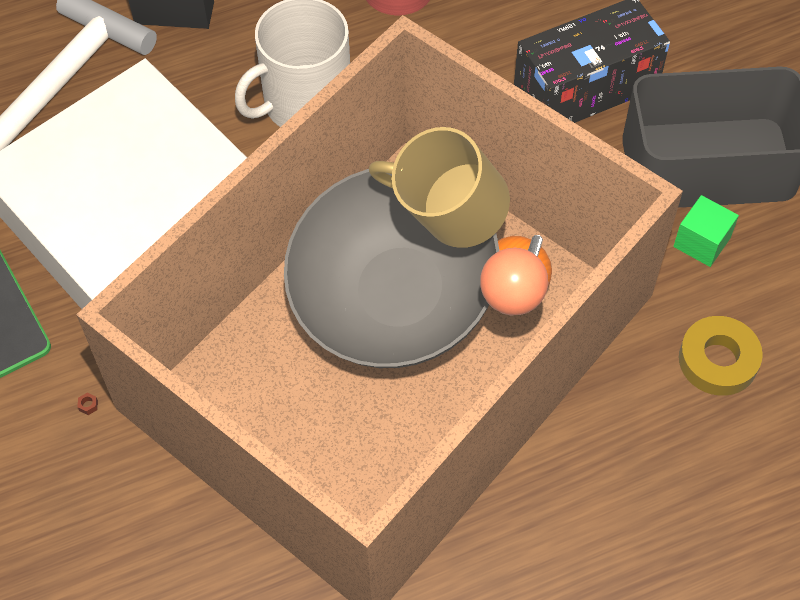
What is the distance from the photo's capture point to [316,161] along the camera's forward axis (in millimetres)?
1242

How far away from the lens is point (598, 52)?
133.9 cm

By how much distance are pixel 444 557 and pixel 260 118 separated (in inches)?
19.50

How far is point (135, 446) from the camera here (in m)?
1.215

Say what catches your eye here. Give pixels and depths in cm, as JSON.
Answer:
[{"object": "ball", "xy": [514, 281], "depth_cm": 113.1}, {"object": "block", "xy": [705, 230], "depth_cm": 127.6}]

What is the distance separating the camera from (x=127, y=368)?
3.598 ft

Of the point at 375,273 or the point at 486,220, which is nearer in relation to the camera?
the point at 486,220

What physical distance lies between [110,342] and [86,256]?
181 mm

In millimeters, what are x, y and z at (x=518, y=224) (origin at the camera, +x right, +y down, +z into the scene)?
(113, -72, 1325)

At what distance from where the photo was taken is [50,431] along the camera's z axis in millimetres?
1223

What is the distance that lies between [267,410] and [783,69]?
0.585 m

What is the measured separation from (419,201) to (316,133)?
108 millimetres

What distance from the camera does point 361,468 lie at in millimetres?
1199

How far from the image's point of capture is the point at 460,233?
118.0 cm

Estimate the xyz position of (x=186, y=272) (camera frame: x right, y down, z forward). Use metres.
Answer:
(-0.180, -0.023, 1.166)

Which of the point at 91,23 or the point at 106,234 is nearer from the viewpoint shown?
the point at 106,234

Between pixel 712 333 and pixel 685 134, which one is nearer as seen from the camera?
pixel 712 333

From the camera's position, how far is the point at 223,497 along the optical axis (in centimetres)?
119.0
